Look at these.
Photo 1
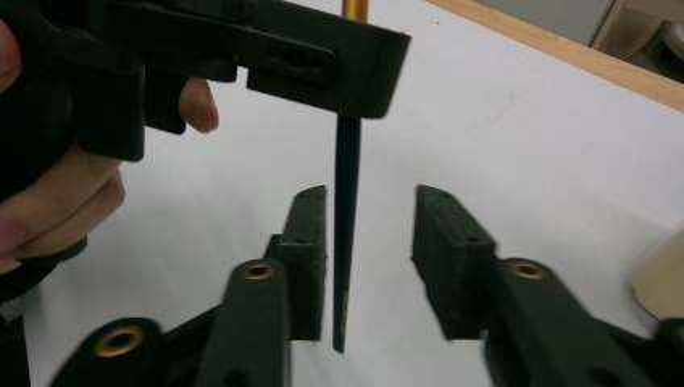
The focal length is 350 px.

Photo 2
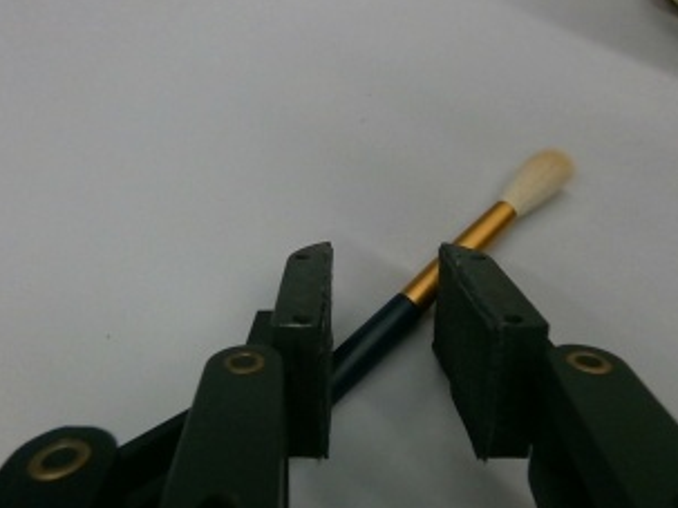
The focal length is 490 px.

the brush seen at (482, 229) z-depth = 12 centimeters
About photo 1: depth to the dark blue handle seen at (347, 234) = 10 centimeters
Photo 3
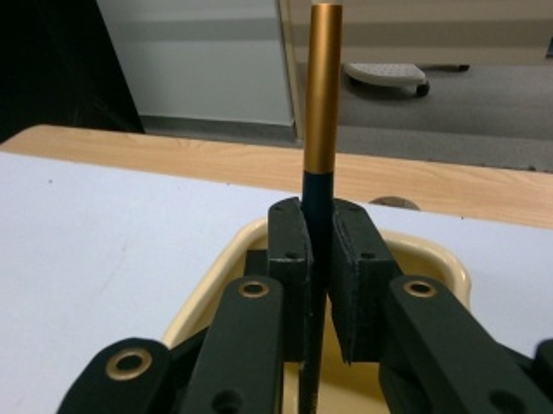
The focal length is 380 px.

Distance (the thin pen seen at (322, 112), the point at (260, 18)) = 132 centimeters
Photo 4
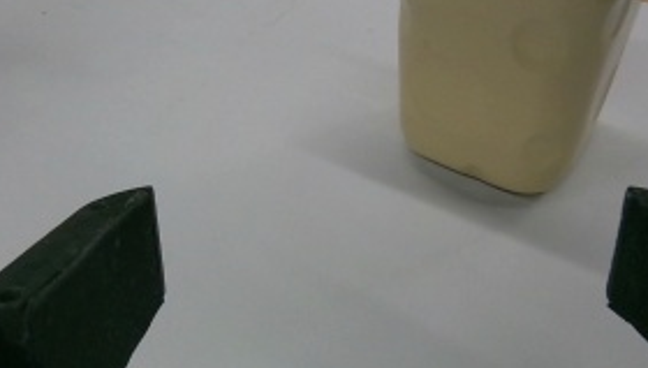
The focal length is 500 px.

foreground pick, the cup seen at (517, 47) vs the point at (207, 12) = The cup seen at (517, 47)
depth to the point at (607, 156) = 24 centimeters
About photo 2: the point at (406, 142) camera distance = 13 centimeters
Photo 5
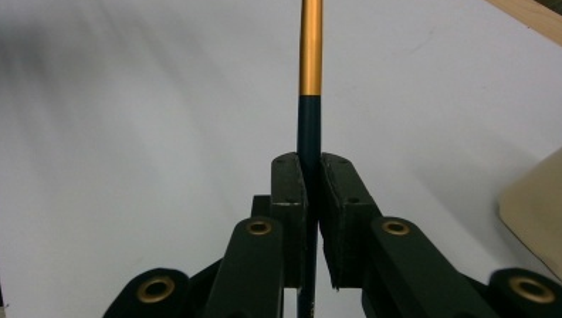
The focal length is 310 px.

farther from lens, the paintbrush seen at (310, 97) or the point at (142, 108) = The point at (142, 108)
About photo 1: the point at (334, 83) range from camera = 9 centimeters
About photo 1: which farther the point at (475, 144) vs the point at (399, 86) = The point at (399, 86)
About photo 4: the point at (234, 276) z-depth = 21 centimeters
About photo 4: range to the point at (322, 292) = 20 centimeters
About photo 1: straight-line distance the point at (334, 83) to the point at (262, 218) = 17 centimeters
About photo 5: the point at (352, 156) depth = 23 centimeters
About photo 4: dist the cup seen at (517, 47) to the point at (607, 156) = 10 centimeters
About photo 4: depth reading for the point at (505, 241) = 21 centimeters
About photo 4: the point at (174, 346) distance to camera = 19 centimeters
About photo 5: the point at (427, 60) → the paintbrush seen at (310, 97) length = 26 centimeters
